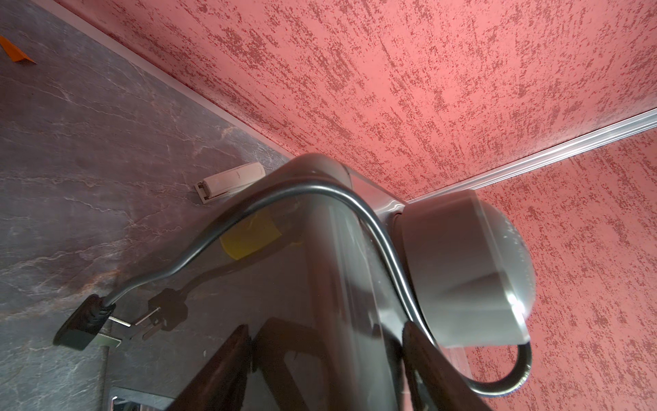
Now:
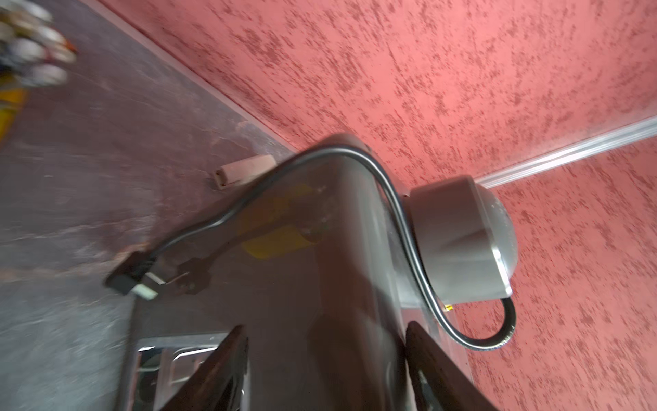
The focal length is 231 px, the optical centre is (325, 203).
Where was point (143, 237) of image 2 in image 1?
[114, 264]
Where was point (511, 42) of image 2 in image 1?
[514, 29]
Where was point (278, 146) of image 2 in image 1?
[269, 151]
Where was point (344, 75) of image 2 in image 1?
[335, 73]
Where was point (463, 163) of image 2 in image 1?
[465, 160]
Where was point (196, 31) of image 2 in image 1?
[172, 33]
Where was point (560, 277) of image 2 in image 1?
[571, 276]
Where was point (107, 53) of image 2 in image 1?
[70, 62]
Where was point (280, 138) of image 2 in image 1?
[271, 143]
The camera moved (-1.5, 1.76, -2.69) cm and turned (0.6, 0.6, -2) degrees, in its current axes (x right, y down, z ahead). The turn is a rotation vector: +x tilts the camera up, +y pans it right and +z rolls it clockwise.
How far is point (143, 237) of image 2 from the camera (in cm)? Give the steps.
Match in image 1: (114, 264)
Lens distortion: small
With the camera's turn undone = (114, 264) rotated by (-0.6, -0.6, 2) degrees = (107, 260)
Disparity in x = 107 - 143 = -36 px
Pixels from centre = 107 - 325 = -218 px
Depth = (focal length × move right - pixels from centre × move ahead) / disparity = (231 × (-1.5) - (-218) × (-2.69)) / (-36) = (-346.5 - 586.42) / (-36) = -932.92 / (-36) = 25.9 cm
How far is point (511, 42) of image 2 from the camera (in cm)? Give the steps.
Match in image 1: (514, 29)
Lens distortion: small, but non-square pixels can throw off triangulation
Depth ≈ 39.0 cm
